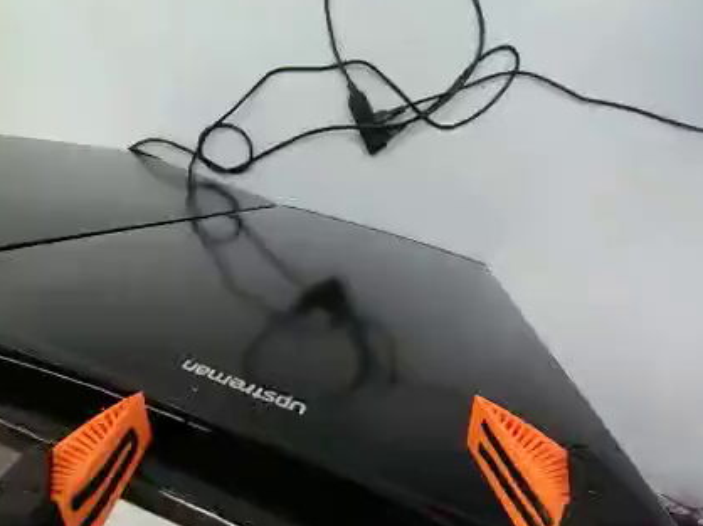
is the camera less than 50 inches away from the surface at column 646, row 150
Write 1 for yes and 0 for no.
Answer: 1
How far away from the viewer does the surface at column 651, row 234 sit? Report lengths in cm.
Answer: 85.8 centimeters
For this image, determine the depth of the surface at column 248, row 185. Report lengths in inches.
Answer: 37.8 inches
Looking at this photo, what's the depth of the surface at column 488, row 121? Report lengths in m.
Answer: 0.868 meters
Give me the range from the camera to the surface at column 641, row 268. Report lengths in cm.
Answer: 86.9 centimeters
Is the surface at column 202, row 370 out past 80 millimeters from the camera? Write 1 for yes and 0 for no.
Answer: 1
